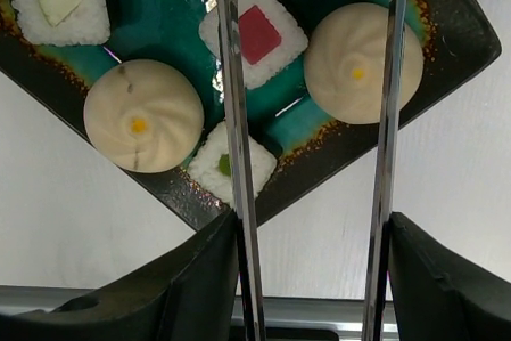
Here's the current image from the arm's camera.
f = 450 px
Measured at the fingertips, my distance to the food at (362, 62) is 8.6 centimeters.
